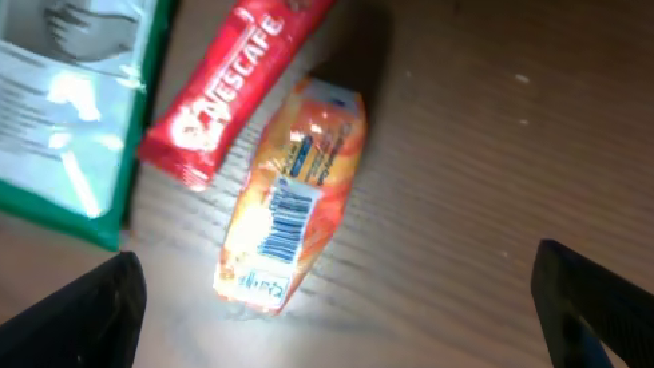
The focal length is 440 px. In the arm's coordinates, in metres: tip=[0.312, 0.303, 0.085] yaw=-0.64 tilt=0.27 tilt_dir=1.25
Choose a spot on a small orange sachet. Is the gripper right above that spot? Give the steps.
Small orange sachet: at (294, 189)
Where the gripper would land: (342, 206)
Gap right in the image ≈ -0.015 m
Gap up in the image ≈ 0.008 m
Image right, in the arm's axes = (cos(yaw), sin(yaw)) = (cos(-0.64), sin(-0.64)) = (0.802, -0.597)
Image up, in the arm's axes = (-sin(yaw), cos(yaw)) = (0.597, 0.802)
Move = gap right × image right + gap up × image up = -0.015 × (0.802, -0.597) + 0.008 × (0.597, 0.802) = (-0.007, 0.015) m
Goal = tip + move = (0.312, 0.303) + (-0.007, 0.015) = (0.305, 0.318) m
Length of the move = √((-0.007)² + 0.015²) = 0.017 m
Lined up (within 0.02 m)? 0.017 < 0.02, so yes
